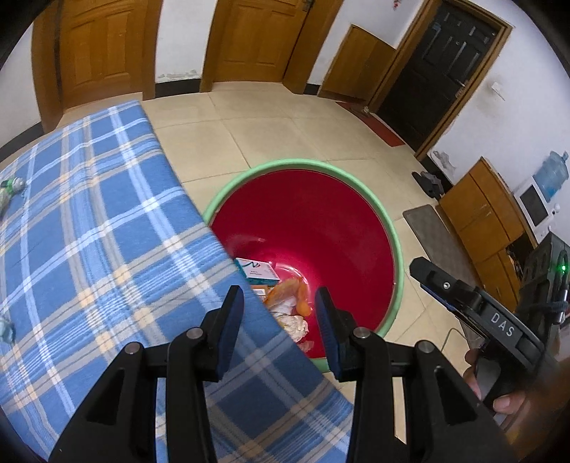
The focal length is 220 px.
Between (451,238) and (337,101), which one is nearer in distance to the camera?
(451,238)

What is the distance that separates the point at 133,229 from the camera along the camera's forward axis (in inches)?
5.75

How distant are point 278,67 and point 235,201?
209.6 cm

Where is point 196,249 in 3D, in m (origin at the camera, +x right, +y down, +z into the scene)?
(-0.064, 0.010, 0.155)

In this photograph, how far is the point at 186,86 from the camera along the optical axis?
4.023ft

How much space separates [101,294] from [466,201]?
5.811 ft

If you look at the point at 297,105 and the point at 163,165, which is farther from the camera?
the point at 297,105

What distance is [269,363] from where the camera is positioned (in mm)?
126

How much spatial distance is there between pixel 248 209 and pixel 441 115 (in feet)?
7.700

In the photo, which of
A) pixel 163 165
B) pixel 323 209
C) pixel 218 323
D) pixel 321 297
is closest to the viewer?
pixel 218 323

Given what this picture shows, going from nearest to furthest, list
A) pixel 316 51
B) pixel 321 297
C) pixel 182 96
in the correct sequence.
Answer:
1. pixel 321 297
2. pixel 182 96
3. pixel 316 51

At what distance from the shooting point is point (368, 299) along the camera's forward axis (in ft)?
0.897

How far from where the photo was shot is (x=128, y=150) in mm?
186

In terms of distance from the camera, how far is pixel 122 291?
0.394ft

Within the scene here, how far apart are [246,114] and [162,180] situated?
1357 millimetres

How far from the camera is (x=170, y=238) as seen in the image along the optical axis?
0.501ft

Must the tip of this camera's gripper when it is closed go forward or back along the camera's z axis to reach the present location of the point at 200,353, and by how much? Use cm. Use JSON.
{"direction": "back", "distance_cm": 6.3}

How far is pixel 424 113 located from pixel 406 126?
0.289 meters

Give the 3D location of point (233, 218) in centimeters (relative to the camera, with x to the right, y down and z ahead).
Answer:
(-6.4, -2.2, 28.5)

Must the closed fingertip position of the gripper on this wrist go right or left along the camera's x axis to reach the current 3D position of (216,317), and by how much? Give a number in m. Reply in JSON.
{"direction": "left", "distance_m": 0.028}

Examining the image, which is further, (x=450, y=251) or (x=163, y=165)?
(x=450, y=251)

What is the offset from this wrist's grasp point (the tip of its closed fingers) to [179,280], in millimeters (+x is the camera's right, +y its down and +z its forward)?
(-72, -3, 8)

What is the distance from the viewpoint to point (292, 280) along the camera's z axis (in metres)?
0.406

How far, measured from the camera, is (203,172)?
92.8 cm

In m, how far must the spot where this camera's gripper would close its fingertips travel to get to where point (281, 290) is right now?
0.264

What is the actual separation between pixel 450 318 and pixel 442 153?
1.553m

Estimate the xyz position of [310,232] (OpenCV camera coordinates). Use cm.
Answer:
(4.9, -0.6, 38.4)
